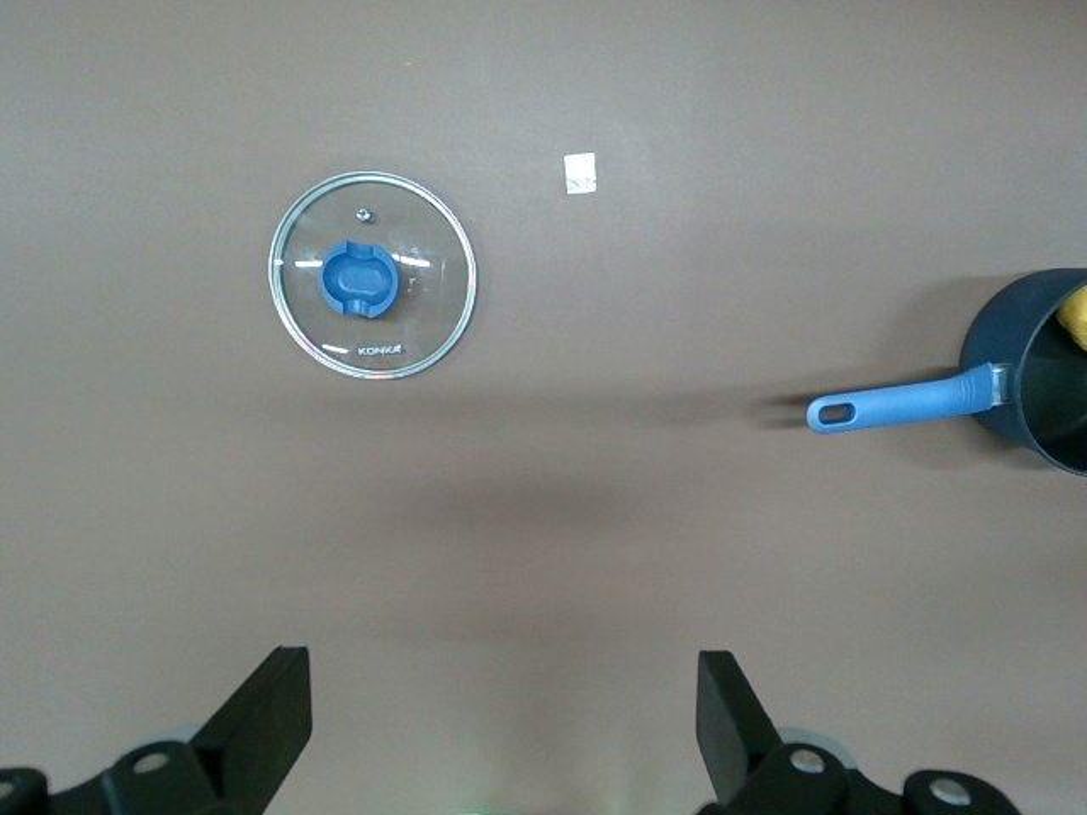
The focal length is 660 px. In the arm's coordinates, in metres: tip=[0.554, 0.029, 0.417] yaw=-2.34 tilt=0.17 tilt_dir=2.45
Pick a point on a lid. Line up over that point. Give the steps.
Lid: at (371, 262)
Spot straight below the gripper: (529, 361)
Gap right in the image ~ -0.121 m
Gap up in the image ~ 0.089 m
Image right, in the arm's axes = (cos(yaw), sin(yaw)) = (cos(-2.34), sin(-2.34)) = (-0.696, -0.718)
Image up, in the arm's axes = (-sin(yaw), cos(yaw)) = (0.718, -0.696)
Move = gap right * image right + gap up * image up = -0.121 * (-0.696, -0.718) + 0.089 * (0.718, -0.696) = (0.148, 0.025) m
New position = tip + move = (0.554, 0.029) + (0.148, 0.025) = (0.702, 0.054) m
Distance to move = sqrt(0.148**2 + 0.025**2) = 0.150 m
Already lined up (within 0.02 m)? 0.150 >= 0.02, so no
